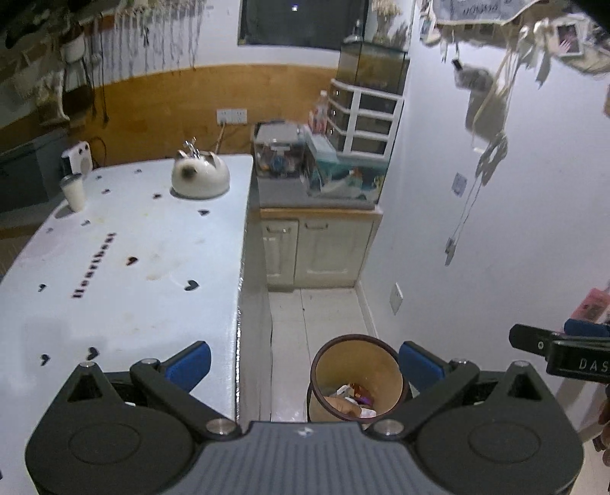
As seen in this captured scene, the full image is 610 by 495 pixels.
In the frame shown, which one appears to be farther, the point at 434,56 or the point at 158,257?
the point at 434,56

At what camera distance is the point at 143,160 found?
1439 mm

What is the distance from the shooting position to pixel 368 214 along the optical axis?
4.041 feet

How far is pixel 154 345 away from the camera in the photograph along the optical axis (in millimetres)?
403

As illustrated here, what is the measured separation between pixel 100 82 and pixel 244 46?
0.871m

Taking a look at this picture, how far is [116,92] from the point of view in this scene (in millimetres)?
1104

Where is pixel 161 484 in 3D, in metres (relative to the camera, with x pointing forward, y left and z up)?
(0.038, 0.027, -0.039)

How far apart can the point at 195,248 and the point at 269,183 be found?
77.9cm

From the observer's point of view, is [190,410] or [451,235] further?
[451,235]

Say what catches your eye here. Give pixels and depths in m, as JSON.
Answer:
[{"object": "white table", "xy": [126, 259], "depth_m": 0.538}]

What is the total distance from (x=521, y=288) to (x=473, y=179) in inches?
12.30

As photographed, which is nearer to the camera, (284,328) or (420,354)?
(420,354)

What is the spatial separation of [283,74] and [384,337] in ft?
4.718

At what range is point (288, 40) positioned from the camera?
3.716 ft

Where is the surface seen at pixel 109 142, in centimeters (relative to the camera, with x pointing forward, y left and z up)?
(130.0, 119.7, 83.2)

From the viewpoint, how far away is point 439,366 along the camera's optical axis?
0.321 ft

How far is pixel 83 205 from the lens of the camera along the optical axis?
0.679m

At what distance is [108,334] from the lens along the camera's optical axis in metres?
0.401
